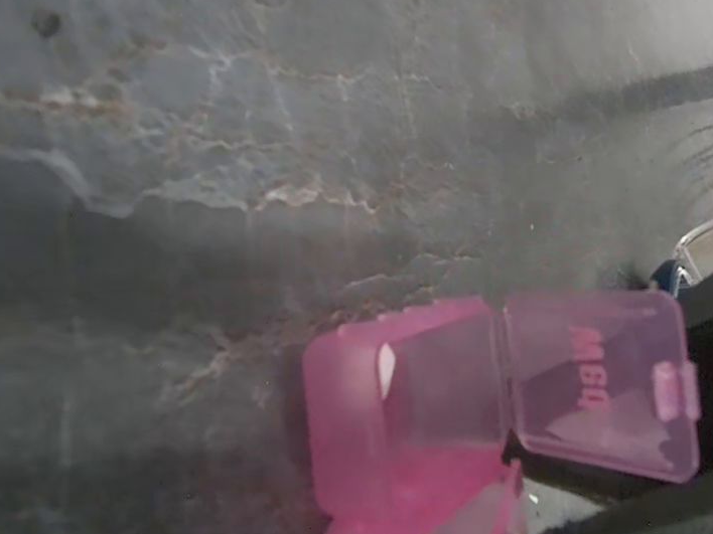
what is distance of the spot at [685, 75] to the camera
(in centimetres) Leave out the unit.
41.1
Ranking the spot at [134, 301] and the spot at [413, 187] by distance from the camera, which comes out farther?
spot at [413, 187]
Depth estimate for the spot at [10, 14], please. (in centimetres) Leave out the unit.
8.7
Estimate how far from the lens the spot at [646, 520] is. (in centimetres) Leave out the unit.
11.0
